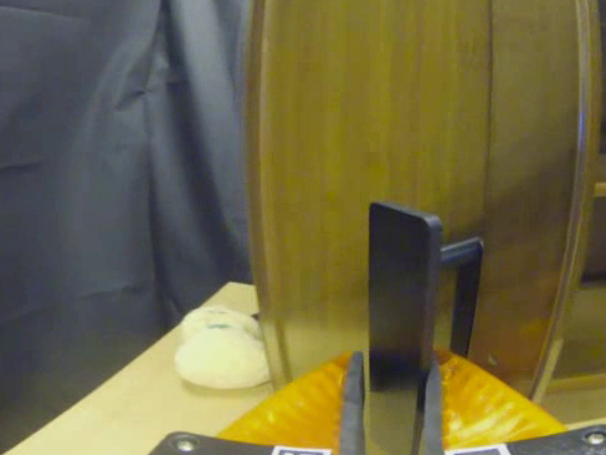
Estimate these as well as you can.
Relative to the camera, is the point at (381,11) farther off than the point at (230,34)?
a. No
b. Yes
a.
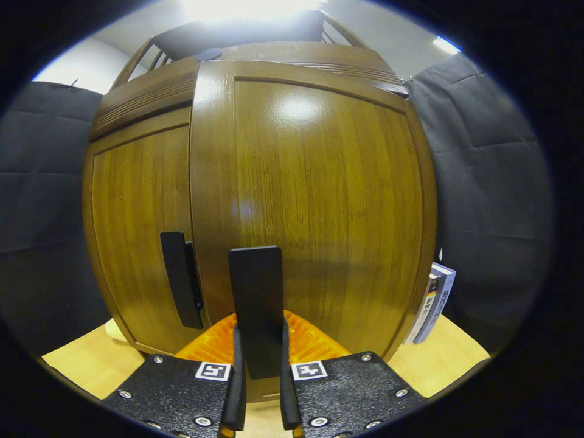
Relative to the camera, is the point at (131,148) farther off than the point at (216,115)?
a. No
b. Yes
b.
